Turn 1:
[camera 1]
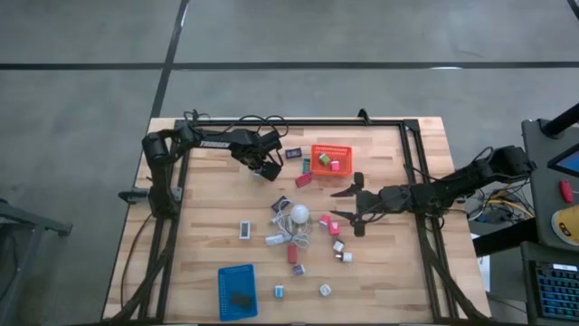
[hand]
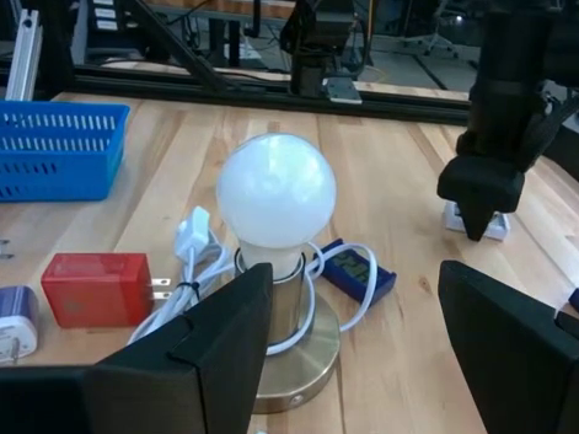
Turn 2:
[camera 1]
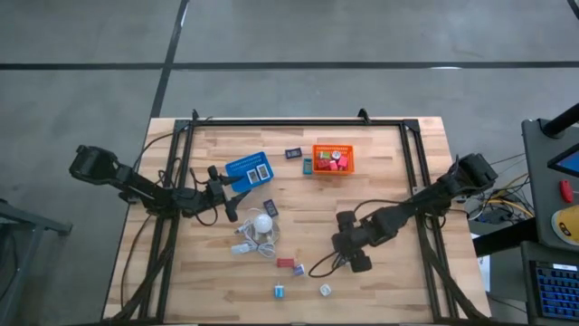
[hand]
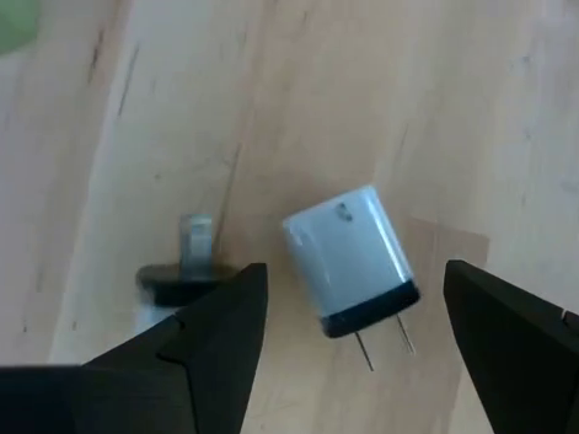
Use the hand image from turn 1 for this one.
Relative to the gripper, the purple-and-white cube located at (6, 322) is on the left.
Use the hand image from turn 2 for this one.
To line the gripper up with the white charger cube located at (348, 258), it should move 0.2 inches to the left and 0.3 inches up.
